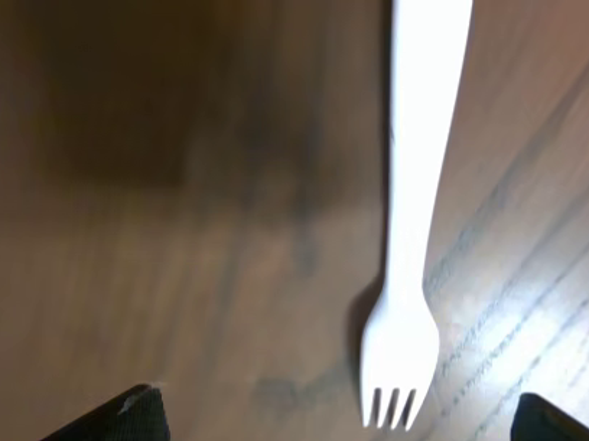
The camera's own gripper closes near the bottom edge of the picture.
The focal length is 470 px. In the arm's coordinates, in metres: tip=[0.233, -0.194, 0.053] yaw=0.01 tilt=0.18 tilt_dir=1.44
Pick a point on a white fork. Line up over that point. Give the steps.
White fork: at (420, 144)
Where the gripper would land: (328, 310)
Offset right in the image ≈ 0.028 m
Offset up in the image ≈ 0.055 m
Image right, in the arm's axes = (cos(yaw), sin(yaw)) = (cos(0.01), sin(0.01)) = (1.000, 0.010)
Image up, in the arm's axes = (-sin(yaw), cos(yaw)) = (-0.010, 1.000)
Move = offset right × image right + offset up × image up = 0.028 × (1.000, 0.010) + 0.055 × (-0.010, 1.000) = (0.027, 0.055) m
New position = tip + move = (0.233, -0.194) + (0.027, 0.055) = (0.260, -0.139) m
Distance to move = √(0.027² + 0.055²) = 0.061 m
Lined up before the move (within 0.02 m)? 0.061 ≥ 0.02, so no
